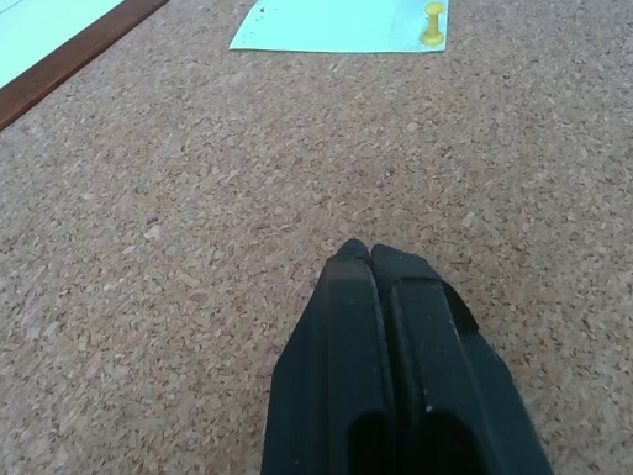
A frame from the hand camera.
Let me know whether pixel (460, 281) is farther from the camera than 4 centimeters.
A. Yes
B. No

A

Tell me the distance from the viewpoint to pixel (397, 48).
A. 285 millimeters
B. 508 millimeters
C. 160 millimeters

C

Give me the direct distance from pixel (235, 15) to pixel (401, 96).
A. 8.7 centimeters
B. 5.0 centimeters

A

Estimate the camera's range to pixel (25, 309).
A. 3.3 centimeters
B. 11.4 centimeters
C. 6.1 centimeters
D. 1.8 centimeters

B

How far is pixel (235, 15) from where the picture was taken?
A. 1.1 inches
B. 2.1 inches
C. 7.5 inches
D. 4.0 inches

C

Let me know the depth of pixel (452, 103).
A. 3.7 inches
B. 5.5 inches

B

